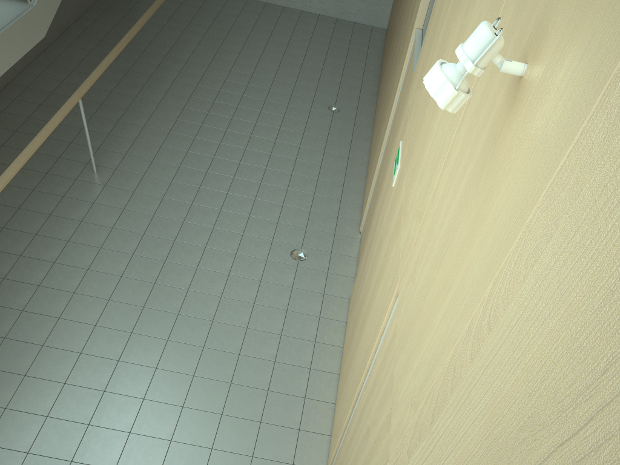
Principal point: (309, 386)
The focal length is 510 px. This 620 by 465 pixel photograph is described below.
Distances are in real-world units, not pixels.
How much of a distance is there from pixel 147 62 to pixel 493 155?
781 cm

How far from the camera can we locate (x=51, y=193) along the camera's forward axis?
5462 mm

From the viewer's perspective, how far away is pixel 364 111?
293 inches

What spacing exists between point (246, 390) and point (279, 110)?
473 cm

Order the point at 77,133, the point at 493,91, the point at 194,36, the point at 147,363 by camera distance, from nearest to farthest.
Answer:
the point at 493,91 < the point at 147,363 < the point at 77,133 < the point at 194,36

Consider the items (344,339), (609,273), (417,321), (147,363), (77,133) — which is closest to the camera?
(609,273)

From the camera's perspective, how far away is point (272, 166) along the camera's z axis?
632cm

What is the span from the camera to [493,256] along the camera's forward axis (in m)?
1.16

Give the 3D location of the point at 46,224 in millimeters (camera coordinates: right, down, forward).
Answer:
(-2657, -1628, 5183)

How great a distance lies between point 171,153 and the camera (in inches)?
243

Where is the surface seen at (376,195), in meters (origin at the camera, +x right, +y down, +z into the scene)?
(0.63, -1.80, 4.83)

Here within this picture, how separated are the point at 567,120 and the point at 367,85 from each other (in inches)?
321

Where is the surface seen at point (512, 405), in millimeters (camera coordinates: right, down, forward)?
(356, 33, 905)

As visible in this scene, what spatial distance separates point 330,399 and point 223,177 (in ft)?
10.7

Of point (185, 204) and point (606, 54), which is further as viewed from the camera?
point (185, 204)

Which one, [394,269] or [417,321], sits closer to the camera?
[417,321]

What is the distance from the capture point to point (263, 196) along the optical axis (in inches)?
234

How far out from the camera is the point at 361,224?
5.74 metres

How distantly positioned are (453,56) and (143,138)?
203 inches

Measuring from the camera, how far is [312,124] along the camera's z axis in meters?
7.02

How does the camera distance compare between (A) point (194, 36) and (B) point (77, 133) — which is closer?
(B) point (77, 133)

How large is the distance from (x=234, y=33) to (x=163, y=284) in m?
5.78

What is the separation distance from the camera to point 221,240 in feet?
17.8
